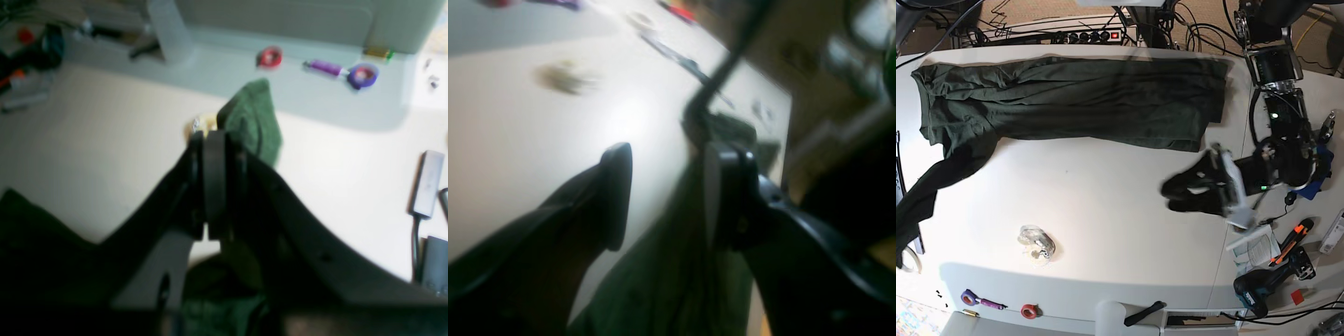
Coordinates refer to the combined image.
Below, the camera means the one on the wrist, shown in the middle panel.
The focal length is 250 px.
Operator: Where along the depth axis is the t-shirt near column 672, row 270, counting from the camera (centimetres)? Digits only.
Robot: 30.2
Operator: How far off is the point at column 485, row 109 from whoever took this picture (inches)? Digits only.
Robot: 13.0
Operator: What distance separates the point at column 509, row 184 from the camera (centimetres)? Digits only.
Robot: 28.8
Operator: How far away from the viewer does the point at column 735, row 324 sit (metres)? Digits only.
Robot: 0.306
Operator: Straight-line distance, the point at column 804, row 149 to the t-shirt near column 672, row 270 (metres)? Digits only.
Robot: 0.818
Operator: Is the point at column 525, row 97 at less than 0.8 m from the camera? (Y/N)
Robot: Y
